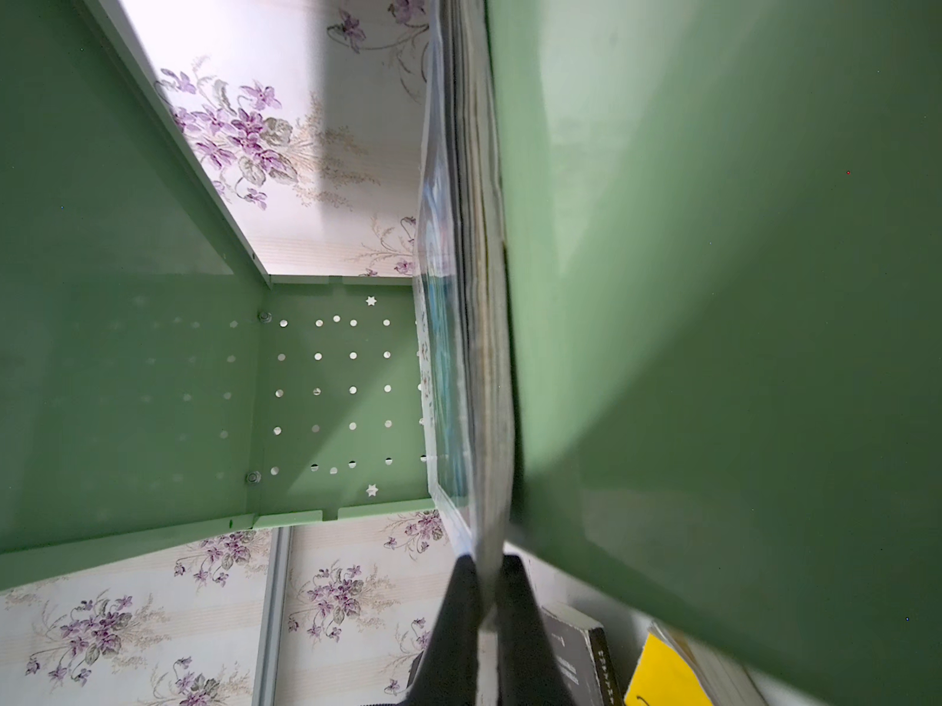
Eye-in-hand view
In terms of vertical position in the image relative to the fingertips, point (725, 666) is further down.
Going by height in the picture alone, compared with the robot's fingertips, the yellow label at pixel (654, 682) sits lower.
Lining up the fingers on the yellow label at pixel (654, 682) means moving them 9.5 centimeters to the right and 16.1 centimeters down.
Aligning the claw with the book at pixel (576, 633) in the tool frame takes 6.5 centimeters to the right and 19.4 centimeters down.
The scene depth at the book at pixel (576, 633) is 27.1 centimeters.
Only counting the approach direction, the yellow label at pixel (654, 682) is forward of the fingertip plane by 5.7 centimeters.
